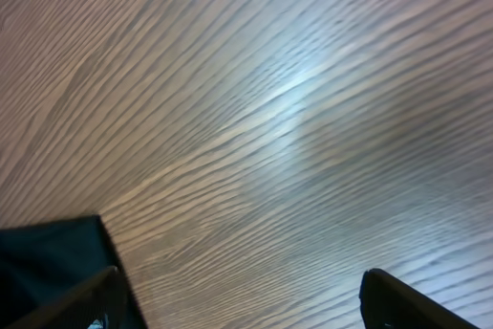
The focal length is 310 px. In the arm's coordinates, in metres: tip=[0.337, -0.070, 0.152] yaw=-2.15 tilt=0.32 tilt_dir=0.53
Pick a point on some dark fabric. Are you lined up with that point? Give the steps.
Dark fabric: at (11, 269)
Spot straight below the gripper: (301, 160)
Error right in the image ≈ -0.325 m
Error up in the image ≈ -0.154 m
Image right, in the arm's axes = (cos(yaw), sin(yaw)) = (cos(-2.15), sin(-2.15)) = (-0.547, -0.837)
Image up, in the arm's axes = (-sin(yaw), cos(yaw)) = (0.837, -0.547)
Move = error right × image right + error up × image up = -0.325 × (-0.547, -0.837) + (-0.154) × (0.837, -0.547) = (0.049, 0.356) m
Target = tip + move = (0.337, -0.070) + (0.049, 0.356) = (0.386, 0.286) m
Distance to move = √(0.049² + 0.356²) = 0.359 m
Lined up (within 0.02 m)? 0.359 ≥ 0.02, so no
